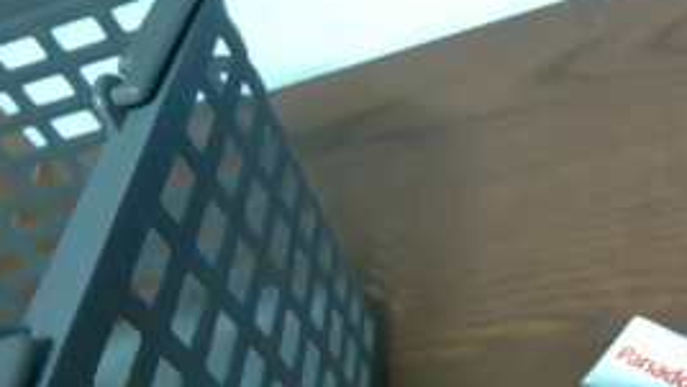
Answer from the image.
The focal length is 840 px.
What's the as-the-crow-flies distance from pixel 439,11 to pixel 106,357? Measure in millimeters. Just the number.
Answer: 531
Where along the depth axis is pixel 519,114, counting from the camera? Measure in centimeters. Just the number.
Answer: 62.1
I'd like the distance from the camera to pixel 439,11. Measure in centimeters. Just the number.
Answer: 72.6
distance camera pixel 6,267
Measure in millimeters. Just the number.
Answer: 519
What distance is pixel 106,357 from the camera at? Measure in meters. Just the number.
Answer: 0.263
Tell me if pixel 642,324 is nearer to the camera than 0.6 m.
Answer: yes
